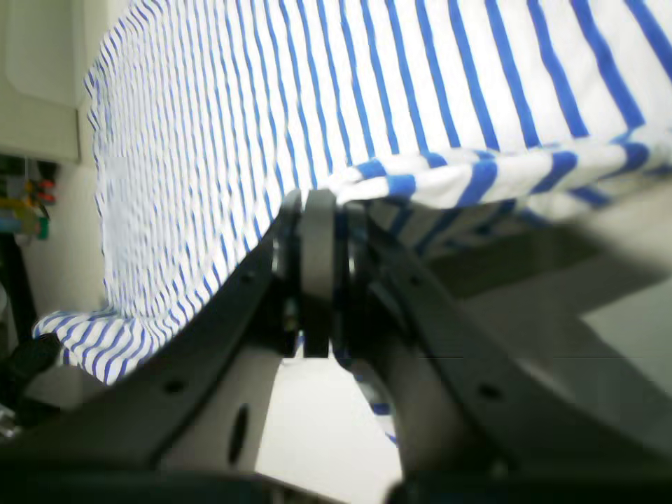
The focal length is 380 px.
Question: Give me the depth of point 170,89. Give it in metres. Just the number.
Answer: 0.455

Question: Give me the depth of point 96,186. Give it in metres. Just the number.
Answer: 0.617

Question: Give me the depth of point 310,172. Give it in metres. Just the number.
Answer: 0.304

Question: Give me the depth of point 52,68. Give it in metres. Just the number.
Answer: 0.667

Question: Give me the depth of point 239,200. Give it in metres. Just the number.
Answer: 0.364

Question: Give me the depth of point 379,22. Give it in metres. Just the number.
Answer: 0.257

